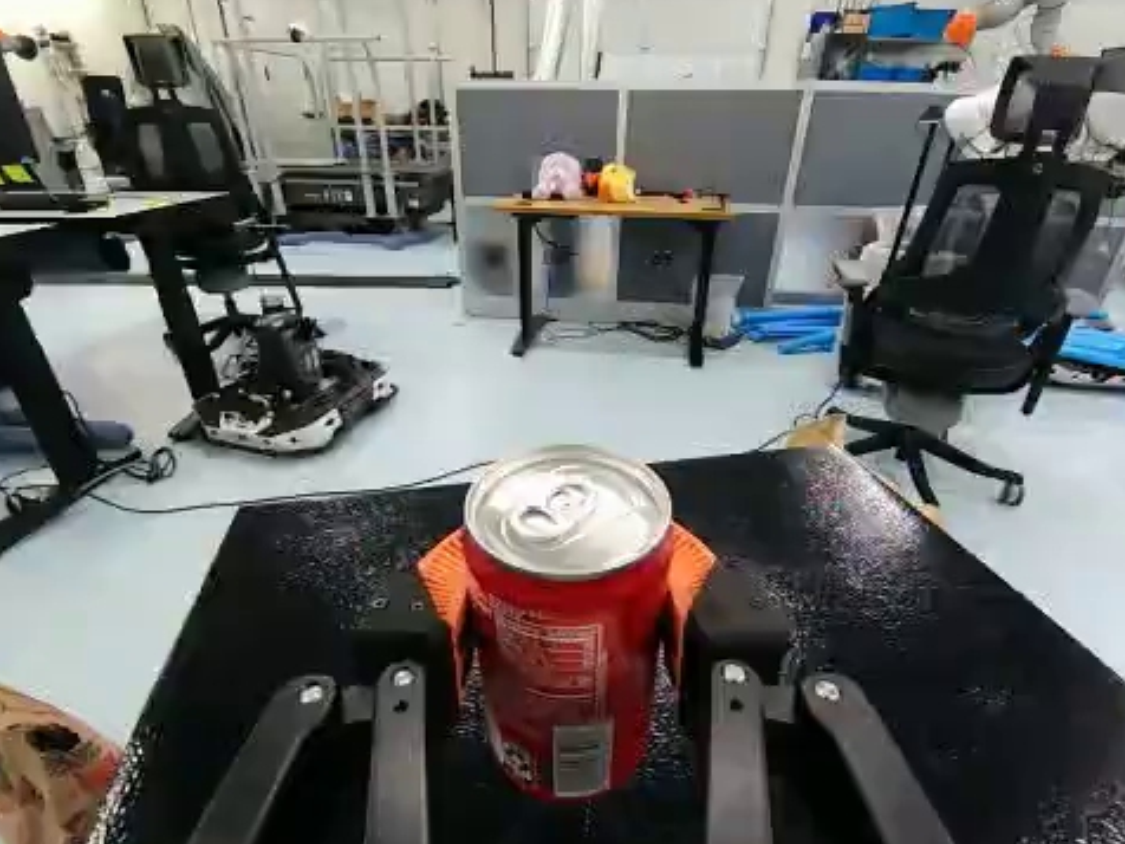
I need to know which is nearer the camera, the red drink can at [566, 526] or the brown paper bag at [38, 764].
Looks like the red drink can.
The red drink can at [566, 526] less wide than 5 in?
Yep.
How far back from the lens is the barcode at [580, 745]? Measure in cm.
I'd estimate 16.8 cm.
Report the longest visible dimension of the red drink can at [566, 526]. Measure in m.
around 0.113 m
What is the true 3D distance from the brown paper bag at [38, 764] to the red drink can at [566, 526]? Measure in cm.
Just about 101.3 cm.
